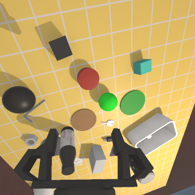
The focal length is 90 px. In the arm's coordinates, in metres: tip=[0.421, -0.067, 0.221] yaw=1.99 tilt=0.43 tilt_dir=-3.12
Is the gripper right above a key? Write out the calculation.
Key: at (109, 122)
Spot straight below the gripper: (74, 91)
Offset right in the picture ≈ 0.123 m
Offset up in the picture ≈ -0.128 m
Picture right, in the arm's axes = (cos(yaw), sin(yaw)) = (cos(1.99), sin(1.99)) = (-0.407, 0.913)
Picture up, in the arm's axes = (-sin(yaw), cos(yaw)) = (-0.913, -0.407)
Move = offset right × picture right + offset up × picture up = 0.123 × (-0.407, 0.913) + (-0.128) × (-0.913, -0.407) = (0.067, 0.164) m
New position = tip + move = (0.421, -0.067) + (0.067, 0.164) = (0.488, 0.097) m
Length of the move = √(0.067² + 0.164²) = 0.177 m
Lined up (within 0.02 m)? 0.177 ≥ 0.02, so no
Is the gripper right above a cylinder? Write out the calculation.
Cylinder: at (88, 78)
Spot straight below the gripper: (74, 91)
Offset right in the picture ≈ 0.034 m
Offset up in the picture ≈ 0.044 m
Picture right, in the arm's axes = (cos(yaw), sin(yaw)) = (cos(1.99), sin(1.99)) = (-0.407, 0.913)
Picture up, in the arm's axes = (-sin(yaw), cos(yaw)) = (-0.913, -0.407)
Move = offset right × picture right + offset up × picture up = 0.034 × (-0.407, 0.913) + 0.044 × (-0.913, -0.407) = (-0.054, 0.013) m
New position = tip + move = (0.421, -0.067) + (-0.054, 0.013) = (0.367, -0.054) m
Length of the move = √((-0.054)² + 0.013²) = 0.056 m
Lined up (within 0.02 m)? 0.056 ≥ 0.02, so no
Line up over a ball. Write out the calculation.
Ball: at (108, 101)
Spot straight below the gripper: (74, 91)
Offset right in the picture ≈ 0.087 m
Offset up in the picture ≈ -0.017 m
Picture right, in the arm's axes = (cos(yaw), sin(yaw)) = (cos(1.99), sin(1.99)) = (-0.407, 0.913)
Picture up, in the arm's axes = (-sin(yaw), cos(yaw)) = (-0.913, -0.407)
Move = offset right × picture right + offset up × picture up = 0.087 × (-0.407, 0.913) + (-0.017) × (-0.913, -0.407) = (-0.020, 0.086) m
New position = tip + move = (0.421, -0.067) + (-0.020, 0.086) = (0.401, 0.019) m
Length of the move = √((-0.020)² + 0.086²) = 0.088 m
Lined up to begin with (within 0.02 m)? 0.088 ≥ 0.02, so no
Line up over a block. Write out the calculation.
Block: at (61, 48)
Spot straight below the gripper: (74, 91)
Offset right in the picture ≈ -0.029 m
Offset up in the picture ≈ 0.110 m
Picture right, in the arm's axes = (cos(yaw), sin(yaw)) = (cos(1.99), sin(1.99)) = (-0.407, 0.913)
Picture up, in the arm's axes = (-sin(yaw), cos(yaw)) = (-0.913, -0.407)
Move = offset right × picture right + offset up × picture up = -0.029 × (-0.407, 0.913) + 0.110 × (-0.913, -0.407) = (-0.089, -0.071) m
New position = tip + move = (0.421, -0.067) + (-0.089, -0.071) = (0.332, -0.138) m
Length of the move = √((-0.089)² + (-0.071)²) = 0.114 m
Lined up to begin with (within 0.02 m)? 0.114 ≥ 0.02, so no
